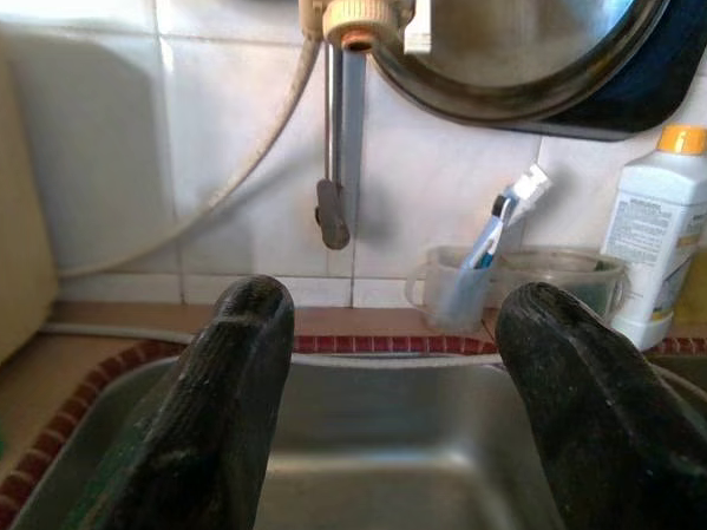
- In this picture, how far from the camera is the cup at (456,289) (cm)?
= 47.9
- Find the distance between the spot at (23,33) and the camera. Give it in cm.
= 42.3
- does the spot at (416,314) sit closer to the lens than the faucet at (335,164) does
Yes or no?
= no
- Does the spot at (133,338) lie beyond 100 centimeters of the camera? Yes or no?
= no
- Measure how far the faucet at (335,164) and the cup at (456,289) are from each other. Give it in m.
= 0.173
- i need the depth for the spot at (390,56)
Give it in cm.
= 41.9
